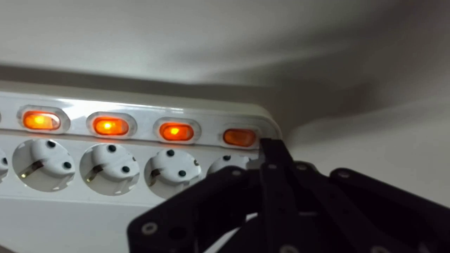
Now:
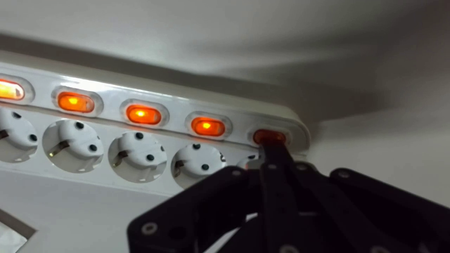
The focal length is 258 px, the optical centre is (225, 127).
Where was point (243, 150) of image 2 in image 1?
[214, 152]
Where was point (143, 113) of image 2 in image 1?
[110, 124]
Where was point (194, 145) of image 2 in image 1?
[168, 152]
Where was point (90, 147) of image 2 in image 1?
[65, 164]
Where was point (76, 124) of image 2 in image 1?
[48, 143]
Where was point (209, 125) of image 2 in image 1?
[177, 130]
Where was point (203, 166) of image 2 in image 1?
[180, 173]
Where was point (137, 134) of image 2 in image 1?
[109, 147]
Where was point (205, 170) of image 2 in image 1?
[182, 176]
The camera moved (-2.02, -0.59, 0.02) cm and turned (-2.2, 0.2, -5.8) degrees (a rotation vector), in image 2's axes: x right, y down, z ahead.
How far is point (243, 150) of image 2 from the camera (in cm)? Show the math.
Match in image 1: (214, 152)
Lens distortion: small
Corrected for the turn = (214, 152) rotated by (2.2, -0.2, 5.8) degrees = (211, 141)
Shift in x = 211 - 243 = -32 px
Pixels from centre = 211 - 225 = -14 px
Depth = (focal length · move right - pixels from centre · move ahead) / shift = (258 · (-2.02) - (-14) · 0.02) / (-32) = (-521.16 - (-0.28)) / (-32) = -520.88 / (-32) = 16.3 cm
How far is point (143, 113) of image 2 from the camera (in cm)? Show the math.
Match in image 1: (110, 124)
Lens distortion: small
Corrected for the turn = (110, 124) rotated by (2.2, -0.2, 5.8) degrees = (110, 102)
Shift in x = 110 - 143 = -33 px
Pixels from centre = 110 - 225 = -115 px
Depth = (focal length · move right - pixels from centre · move ahead) / shift = (258 · (-2.02) - (-115) · 0.02) / (-33) = (-521.16 - (-2.3)) / (-33) = -518.86 / (-33) = 15.7 cm
